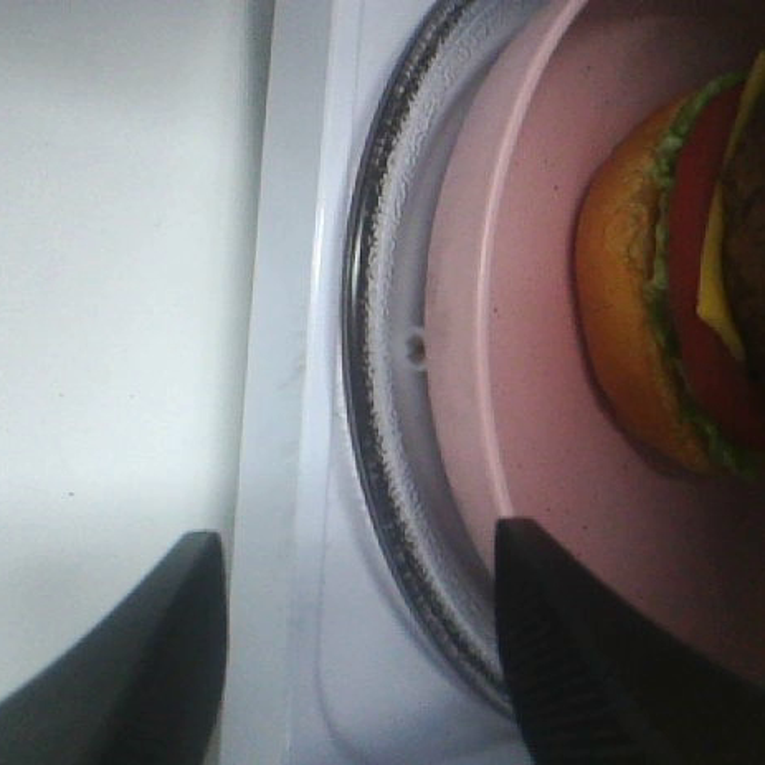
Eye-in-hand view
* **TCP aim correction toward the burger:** Right 90 millimeters, then up 25 millimeters.
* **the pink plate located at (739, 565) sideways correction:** Right 120 millimeters.
